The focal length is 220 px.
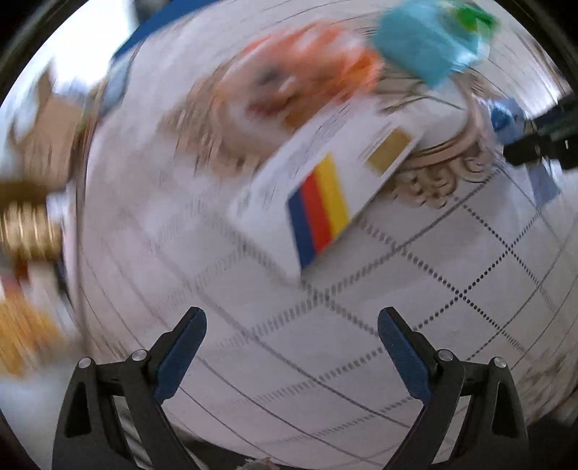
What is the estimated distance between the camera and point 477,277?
0.112 m

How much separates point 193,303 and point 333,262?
11.1 centimetres

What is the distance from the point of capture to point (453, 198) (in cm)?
11.9

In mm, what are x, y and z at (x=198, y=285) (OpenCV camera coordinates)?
(-72, 31, 159)

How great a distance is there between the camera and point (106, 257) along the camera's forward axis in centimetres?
19.5

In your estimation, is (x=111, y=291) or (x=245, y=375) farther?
(x=111, y=291)

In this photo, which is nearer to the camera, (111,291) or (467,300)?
(467,300)

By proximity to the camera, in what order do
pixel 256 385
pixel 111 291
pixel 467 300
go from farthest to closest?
pixel 111 291, pixel 256 385, pixel 467 300

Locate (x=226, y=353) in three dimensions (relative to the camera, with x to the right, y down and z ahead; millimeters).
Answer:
(-50, 82, 151)

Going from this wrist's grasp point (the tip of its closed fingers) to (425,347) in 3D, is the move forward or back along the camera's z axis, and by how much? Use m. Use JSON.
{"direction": "back", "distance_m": 0.065}

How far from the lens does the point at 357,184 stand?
5.26 inches

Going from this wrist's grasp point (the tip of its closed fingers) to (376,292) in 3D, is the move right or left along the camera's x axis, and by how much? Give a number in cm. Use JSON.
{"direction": "right", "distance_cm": 5.3}

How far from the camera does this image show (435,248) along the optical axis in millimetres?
121

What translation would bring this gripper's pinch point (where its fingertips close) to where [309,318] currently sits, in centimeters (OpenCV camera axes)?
(1.2, 1.3, 0.8)

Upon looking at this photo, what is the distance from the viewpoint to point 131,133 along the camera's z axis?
0.197m

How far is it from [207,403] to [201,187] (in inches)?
7.51

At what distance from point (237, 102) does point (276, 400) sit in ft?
0.802

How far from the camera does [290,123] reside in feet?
0.487

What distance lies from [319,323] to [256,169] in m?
0.114

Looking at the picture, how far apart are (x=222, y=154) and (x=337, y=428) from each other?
235 mm

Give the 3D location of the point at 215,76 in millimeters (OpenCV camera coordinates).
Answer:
(-78, -173, 170)

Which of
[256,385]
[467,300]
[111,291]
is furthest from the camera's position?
[111,291]

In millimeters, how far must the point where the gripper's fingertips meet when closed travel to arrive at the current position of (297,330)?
24

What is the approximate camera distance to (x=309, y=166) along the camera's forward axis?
142mm

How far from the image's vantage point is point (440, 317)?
11.7 cm

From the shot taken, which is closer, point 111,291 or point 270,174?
point 270,174

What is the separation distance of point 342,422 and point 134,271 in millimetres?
229
